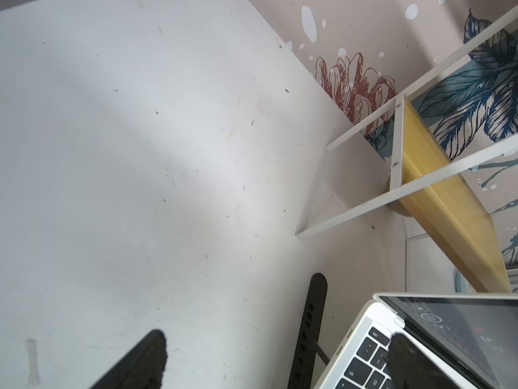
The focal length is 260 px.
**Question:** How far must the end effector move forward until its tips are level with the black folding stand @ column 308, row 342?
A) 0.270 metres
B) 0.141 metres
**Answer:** B

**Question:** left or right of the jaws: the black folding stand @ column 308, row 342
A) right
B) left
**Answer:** A

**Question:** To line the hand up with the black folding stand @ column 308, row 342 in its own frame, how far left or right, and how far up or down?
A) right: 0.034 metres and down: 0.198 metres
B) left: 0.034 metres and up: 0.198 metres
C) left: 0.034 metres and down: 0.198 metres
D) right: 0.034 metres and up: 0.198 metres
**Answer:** A

